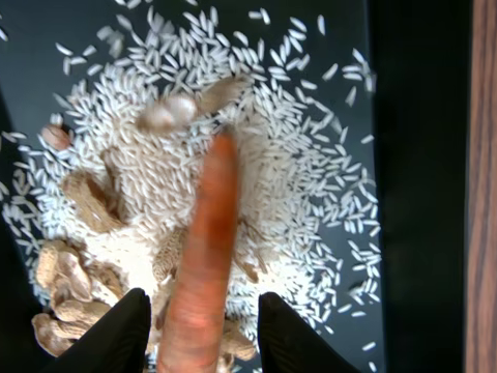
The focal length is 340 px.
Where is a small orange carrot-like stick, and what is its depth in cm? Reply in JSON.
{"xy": [188, 351], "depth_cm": 12.6}
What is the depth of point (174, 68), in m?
0.130
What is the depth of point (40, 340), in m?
0.165
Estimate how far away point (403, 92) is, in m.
0.120
